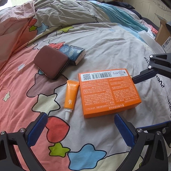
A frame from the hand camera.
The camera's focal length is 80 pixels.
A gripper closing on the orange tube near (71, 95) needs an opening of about 1.8 cm.
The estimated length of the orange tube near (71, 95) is 7.3 cm.
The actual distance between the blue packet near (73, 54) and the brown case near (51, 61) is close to 5.1 cm.
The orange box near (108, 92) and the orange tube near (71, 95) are 6.2 cm apart.
